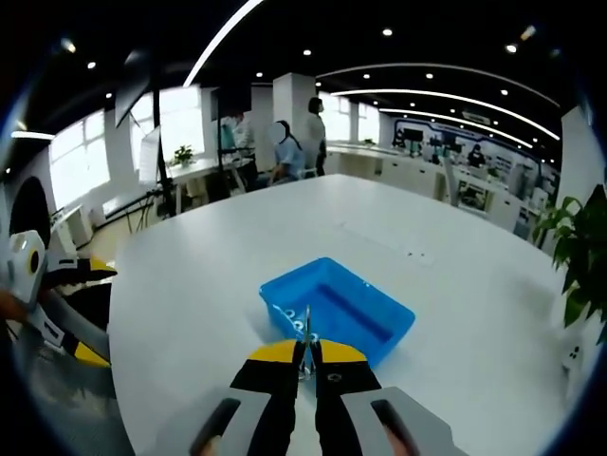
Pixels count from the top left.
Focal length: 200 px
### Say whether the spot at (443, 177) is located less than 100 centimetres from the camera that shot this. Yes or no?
No.

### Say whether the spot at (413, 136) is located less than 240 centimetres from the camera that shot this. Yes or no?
No.

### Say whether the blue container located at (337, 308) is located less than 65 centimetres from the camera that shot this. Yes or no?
Yes.

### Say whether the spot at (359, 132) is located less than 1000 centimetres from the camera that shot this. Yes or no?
Yes.

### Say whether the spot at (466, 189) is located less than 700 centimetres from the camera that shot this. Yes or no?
Yes.

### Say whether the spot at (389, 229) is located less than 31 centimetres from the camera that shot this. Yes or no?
No.

